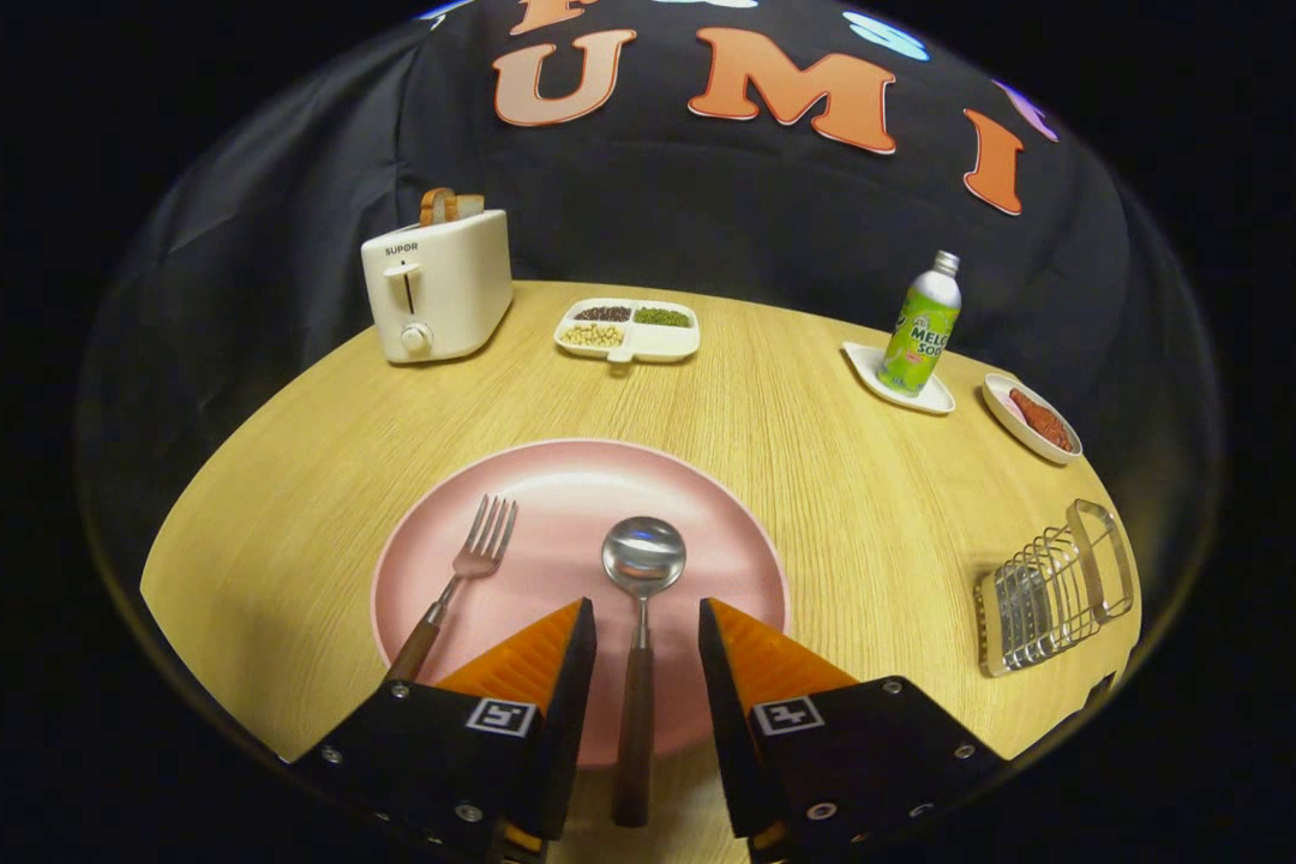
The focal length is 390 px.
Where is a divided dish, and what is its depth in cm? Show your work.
Location: (629, 330)
Edge pixels: (556, 330), (699, 330)
Size in the image = 699 - 556 = 143 px
Physical size ≈ 15.9 cm
Distance from the camera = focal length · physical size / size in the image = 390 · 15.9 / 143 = 43.4 cm
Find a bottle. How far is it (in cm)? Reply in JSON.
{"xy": [923, 324], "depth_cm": 31.1}
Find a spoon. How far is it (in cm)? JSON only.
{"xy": [642, 600], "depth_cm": 17.9}
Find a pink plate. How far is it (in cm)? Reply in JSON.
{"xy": [579, 504], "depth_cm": 23.0}
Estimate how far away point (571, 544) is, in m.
0.21
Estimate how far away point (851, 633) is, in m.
0.17
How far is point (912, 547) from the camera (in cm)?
21.8
